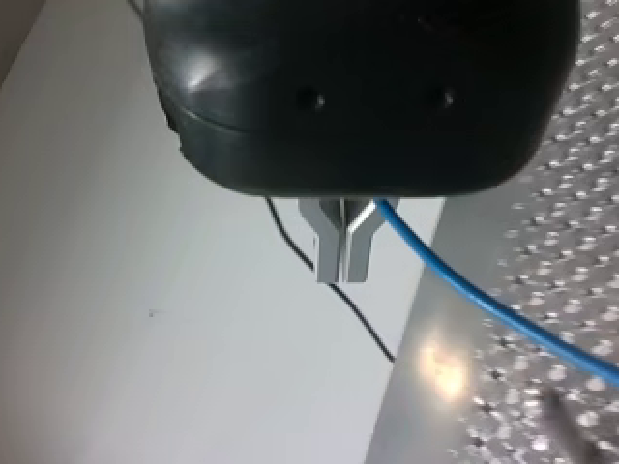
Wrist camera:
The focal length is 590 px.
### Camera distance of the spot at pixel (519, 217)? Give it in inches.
14.9

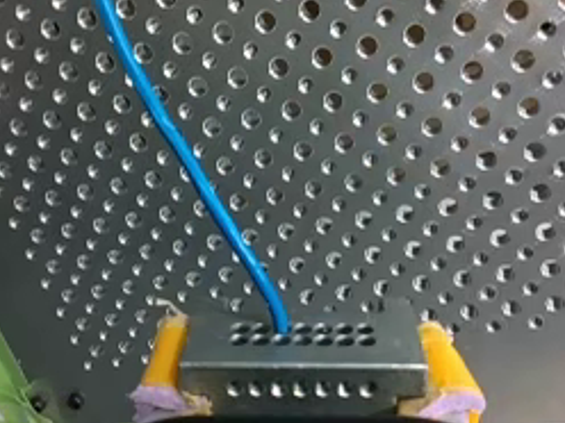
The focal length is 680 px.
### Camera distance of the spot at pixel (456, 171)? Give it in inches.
12.2

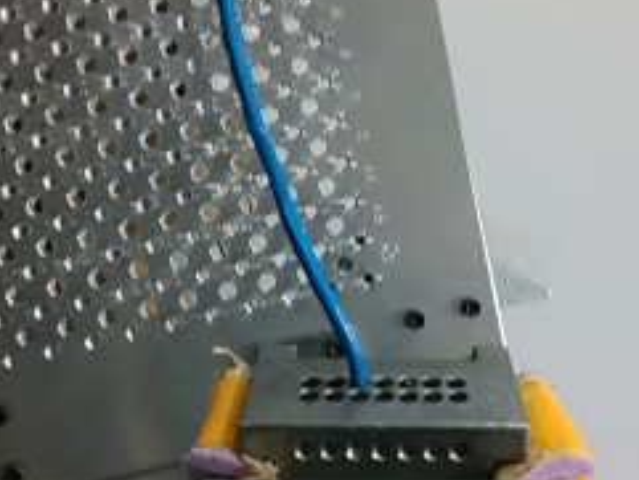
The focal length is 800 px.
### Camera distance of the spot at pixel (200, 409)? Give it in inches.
15.9

